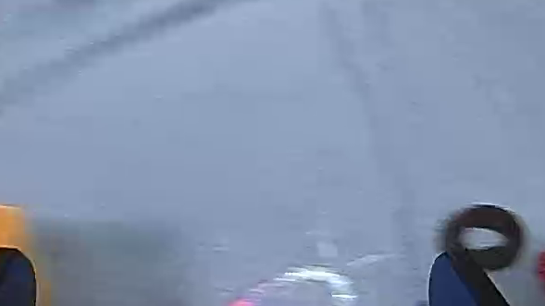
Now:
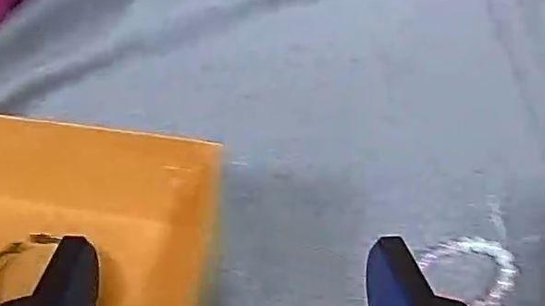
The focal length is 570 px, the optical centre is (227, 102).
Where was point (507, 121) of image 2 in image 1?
[346, 139]
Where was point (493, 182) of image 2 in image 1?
[330, 205]
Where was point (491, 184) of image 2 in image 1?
[328, 207]
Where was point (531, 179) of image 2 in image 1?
[372, 197]
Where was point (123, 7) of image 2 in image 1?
out of view
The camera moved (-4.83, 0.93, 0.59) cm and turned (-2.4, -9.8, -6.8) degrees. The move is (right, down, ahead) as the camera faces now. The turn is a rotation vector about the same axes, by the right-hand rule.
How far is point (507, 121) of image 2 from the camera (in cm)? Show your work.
Same point in image 1: (346, 139)
Lens distortion: too large to triangulate
Depth ≈ 34.4 cm
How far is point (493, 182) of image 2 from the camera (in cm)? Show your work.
Same point in image 1: (330, 205)
Lens distortion: too large to triangulate
Depth ≈ 30.2 cm
